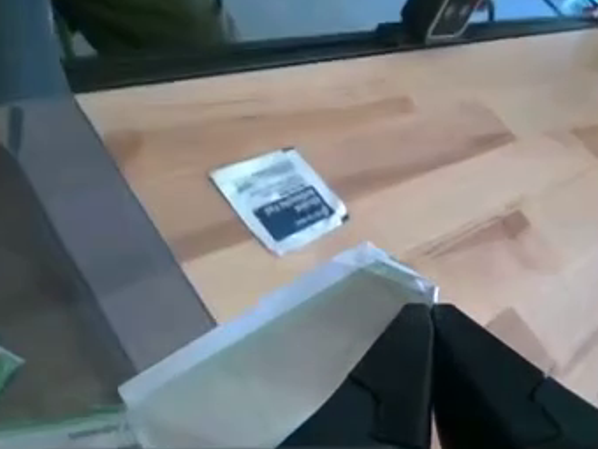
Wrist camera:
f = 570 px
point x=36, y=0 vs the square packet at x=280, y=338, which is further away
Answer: The farther one is point x=36, y=0.
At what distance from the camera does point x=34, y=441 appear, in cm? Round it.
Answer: About 18 centimetres from the camera.
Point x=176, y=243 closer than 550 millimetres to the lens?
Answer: Yes.
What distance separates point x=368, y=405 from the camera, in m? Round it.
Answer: Close to 0.07 metres.
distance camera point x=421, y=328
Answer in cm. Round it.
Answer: Estimated at 9 centimetres.
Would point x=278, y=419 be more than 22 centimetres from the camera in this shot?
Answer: No.
